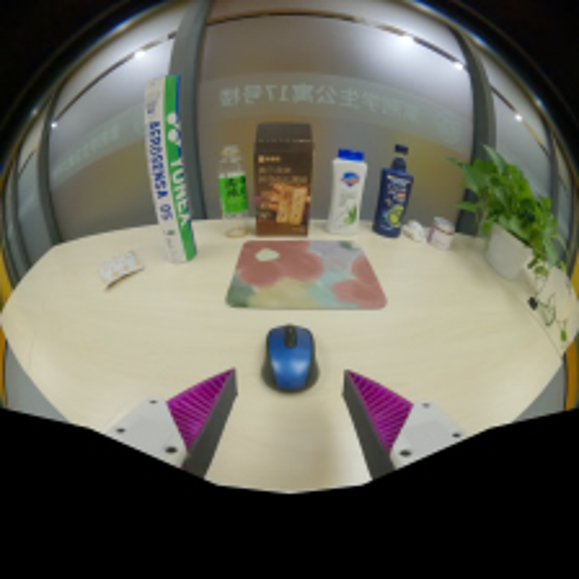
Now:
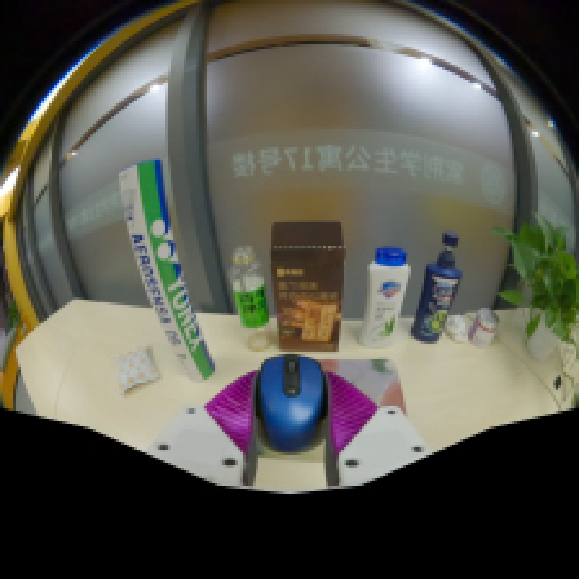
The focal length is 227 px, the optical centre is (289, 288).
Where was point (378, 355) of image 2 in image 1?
[344, 238]
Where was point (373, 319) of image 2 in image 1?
[338, 206]
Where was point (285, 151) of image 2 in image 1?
[266, 87]
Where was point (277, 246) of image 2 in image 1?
[260, 140]
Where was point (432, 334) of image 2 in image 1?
[392, 228]
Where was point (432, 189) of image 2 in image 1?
[389, 123]
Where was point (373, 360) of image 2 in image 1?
[340, 241]
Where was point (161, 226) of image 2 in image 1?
[174, 117]
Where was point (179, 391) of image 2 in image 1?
[163, 274]
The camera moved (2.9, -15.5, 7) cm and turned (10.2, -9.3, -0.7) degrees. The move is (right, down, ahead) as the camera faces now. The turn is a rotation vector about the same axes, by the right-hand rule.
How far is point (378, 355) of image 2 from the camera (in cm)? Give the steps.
Match in image 1: (344, 238)
Lens distortion: too large to triangulate
Depth by eye ≈ 41.7 cm
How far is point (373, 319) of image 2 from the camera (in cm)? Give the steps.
Match in image 1: (338, 206)
Lens distortion: too large to triangulate
Depth by eye ≈ 40.4 cm
